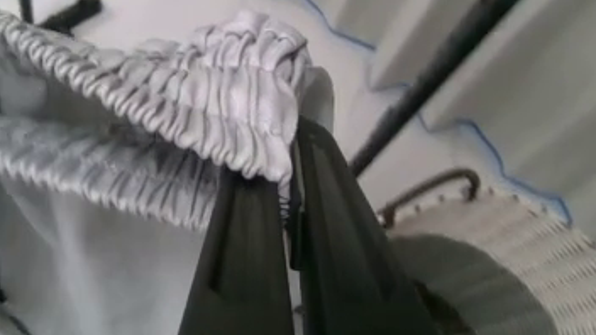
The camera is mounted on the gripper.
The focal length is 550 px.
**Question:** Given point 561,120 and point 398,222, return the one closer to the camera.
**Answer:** Point 398,222

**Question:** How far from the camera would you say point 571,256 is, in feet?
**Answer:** 2.6 feet

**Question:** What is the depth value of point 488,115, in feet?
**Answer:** 4.5 feet

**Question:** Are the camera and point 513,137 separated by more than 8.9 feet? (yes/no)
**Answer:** No

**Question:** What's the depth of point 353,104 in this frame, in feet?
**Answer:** 4.5 feet

